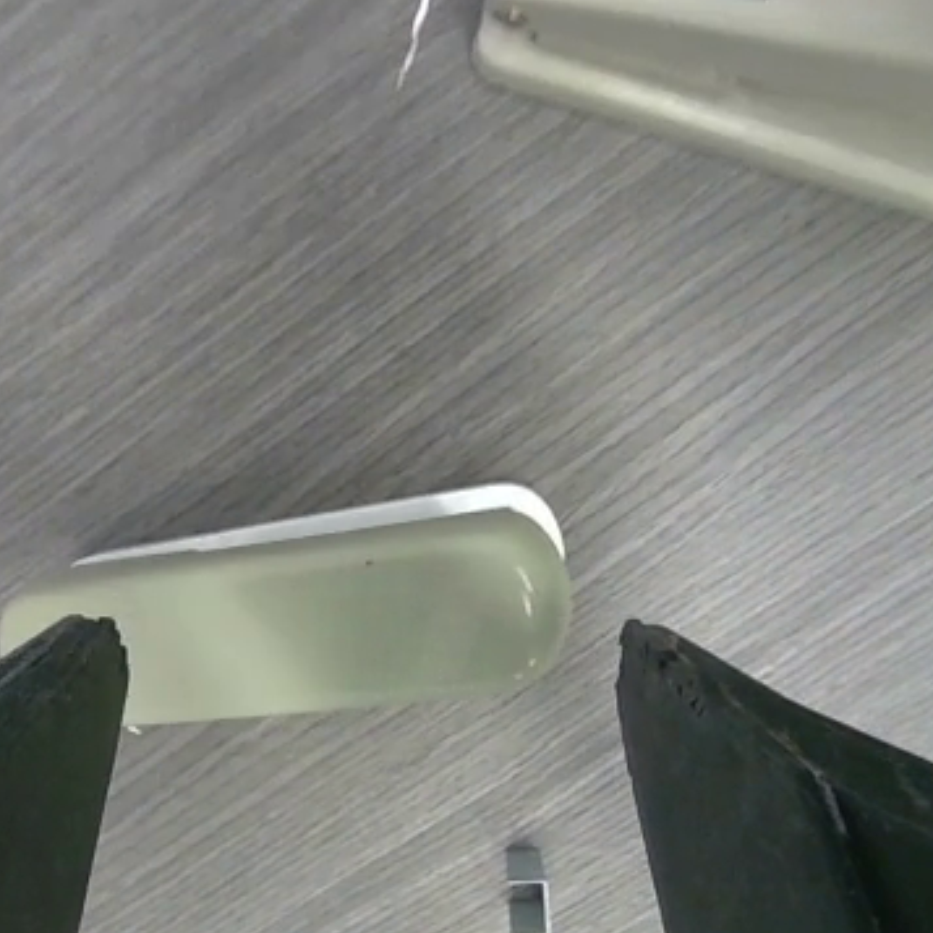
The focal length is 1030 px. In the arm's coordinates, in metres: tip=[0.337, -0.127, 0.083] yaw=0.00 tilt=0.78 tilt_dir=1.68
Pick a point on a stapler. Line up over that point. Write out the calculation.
Stapler: at (309, 607)
Where the gripper would land: (376, 622)
Gap right in the image ≈ -0.011 m
Gap up in the image ≈ 0.002 m
Image right, in the arm's axes = (cos(yaw), sin(yaw)) = (cos(0.00), sin(0.00)) = (1.000, 0.000)
Image up, in the arm's axes = (-sin(yaw), cos(yaw)) = (0.000, 1.000)
Move = gap right × image right + gap up × image up = -0.011 × (1.000, 0.000) + 0.002 × (0.000, 1.000) = (-0.011, 0.002) m
Goal = tip + move = (0.337, -0.127) + (-0.011, 0.002) = (0.326, -0.125) m
Length of the move = √((-0.011)² + 0.002²) = 0.011 m
Already lined up (within 0.02 m)? 0.011 < 0.02, so yes
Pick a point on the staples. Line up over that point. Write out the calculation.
Staples: at (526, 892)
Where the gripper would land: (376, 622)
Gap right in the image ≈ 0.027 m
Gap up in the image ≈ -0.070 m
Image right, in the arm's axes = (cos(yaw), sin(yaw)) = (cos(0.00), sin(0.00)) = (1.000, 0.000)
Image up, in the arm's axes = (-sin(yaw), cos(yaw)) = (0.000, 1.000)
Move = gap right × image right + gap up × image up = 0.027 × (1.000, 0.000) + (-0.070) × (0.000, 1.000) = (0.027, -0.070) m
Goal = tip + move = (0.337, -0.127) + (0.027, -0.070) = (0.364, -0.197) m
Length of the move = √(0.027² + (-0.070)²) = 0.075 m
Already lined up (within 0.02 m)? 0.075 ≥ 0.02, so no
